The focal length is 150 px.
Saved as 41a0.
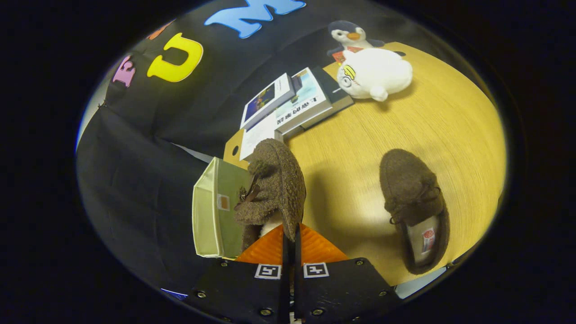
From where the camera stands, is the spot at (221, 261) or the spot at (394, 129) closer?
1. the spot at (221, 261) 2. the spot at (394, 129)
1
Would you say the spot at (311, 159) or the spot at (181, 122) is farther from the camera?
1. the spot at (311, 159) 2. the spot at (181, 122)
2
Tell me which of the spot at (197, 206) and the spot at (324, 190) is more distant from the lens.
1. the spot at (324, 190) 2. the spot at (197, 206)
2
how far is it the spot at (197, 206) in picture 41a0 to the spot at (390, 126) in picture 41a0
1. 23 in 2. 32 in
1
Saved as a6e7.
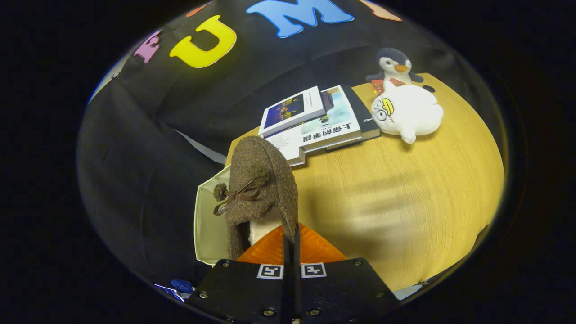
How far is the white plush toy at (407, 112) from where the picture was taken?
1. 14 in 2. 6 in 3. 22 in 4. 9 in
4
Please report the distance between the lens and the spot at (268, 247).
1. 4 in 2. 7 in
1
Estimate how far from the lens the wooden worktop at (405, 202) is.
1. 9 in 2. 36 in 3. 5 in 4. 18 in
1
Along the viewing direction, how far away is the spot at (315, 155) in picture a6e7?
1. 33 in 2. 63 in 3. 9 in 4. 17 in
4
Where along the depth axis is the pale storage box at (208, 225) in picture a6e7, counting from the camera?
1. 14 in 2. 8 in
1
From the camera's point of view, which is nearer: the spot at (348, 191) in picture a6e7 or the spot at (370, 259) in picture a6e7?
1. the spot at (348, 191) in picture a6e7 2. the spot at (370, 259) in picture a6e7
2
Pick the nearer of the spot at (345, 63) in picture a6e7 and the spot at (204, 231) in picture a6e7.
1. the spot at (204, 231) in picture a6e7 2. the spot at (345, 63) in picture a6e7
1
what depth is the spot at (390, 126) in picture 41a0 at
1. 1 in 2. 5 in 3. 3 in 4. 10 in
4
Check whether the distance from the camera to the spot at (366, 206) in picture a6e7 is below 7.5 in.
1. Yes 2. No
2
